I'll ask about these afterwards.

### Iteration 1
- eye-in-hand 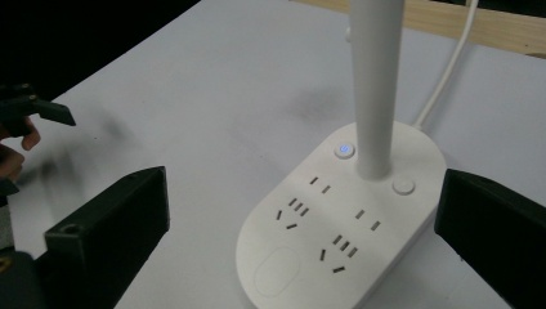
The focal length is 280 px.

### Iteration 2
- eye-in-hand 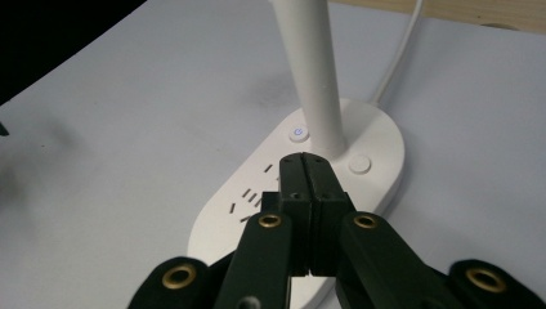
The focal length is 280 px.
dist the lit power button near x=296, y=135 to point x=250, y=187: 5.2 centimetres
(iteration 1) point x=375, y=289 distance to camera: 18.1 centimetres
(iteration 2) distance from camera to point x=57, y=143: 35.5 centimetres
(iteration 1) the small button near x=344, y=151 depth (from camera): 22.6 centimetres
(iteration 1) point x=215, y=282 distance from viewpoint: 22.7 centimetres
